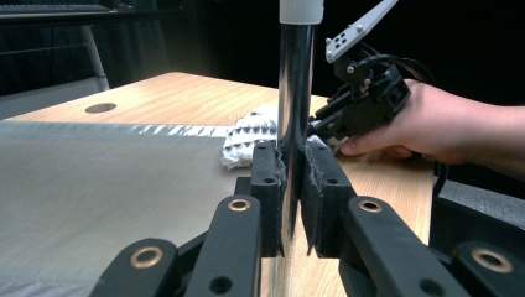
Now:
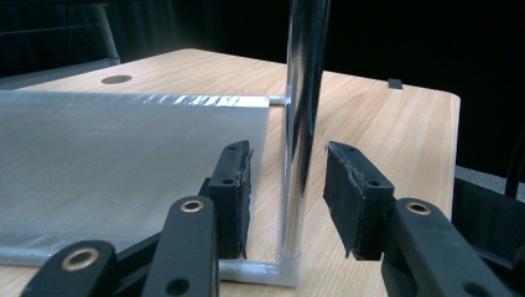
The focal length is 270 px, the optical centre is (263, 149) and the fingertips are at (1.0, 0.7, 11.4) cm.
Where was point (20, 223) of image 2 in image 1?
[12, 269]
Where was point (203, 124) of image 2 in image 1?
[198, 156]
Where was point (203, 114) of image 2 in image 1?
[198, 145]
